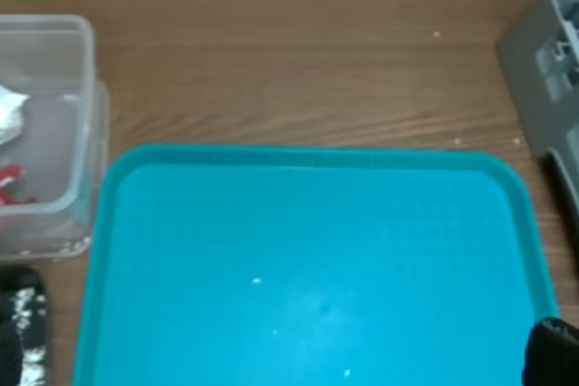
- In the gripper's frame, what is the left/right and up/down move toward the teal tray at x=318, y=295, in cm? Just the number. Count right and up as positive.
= 3.9, -24.9
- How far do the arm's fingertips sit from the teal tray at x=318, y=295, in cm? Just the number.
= 38.9
